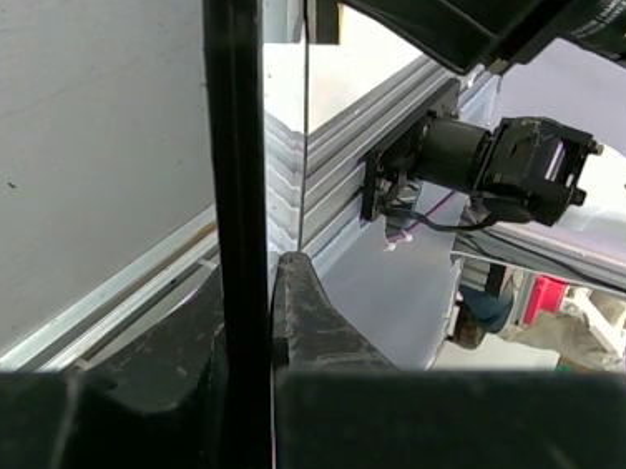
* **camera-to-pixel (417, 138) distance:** 59 cm
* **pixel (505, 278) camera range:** 133 cm
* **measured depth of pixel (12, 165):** 22 cm
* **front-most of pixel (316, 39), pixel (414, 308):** pixel (316, 39)
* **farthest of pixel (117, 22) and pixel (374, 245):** pixel (374, 245)
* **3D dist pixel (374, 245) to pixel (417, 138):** 11 cm
